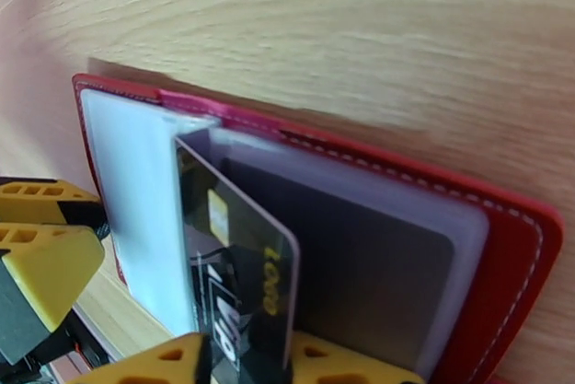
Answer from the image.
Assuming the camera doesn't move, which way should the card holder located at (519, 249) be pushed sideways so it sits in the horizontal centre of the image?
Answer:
left
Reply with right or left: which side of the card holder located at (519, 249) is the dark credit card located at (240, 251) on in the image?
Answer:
left
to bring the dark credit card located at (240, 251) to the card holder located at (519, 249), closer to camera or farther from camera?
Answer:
closer
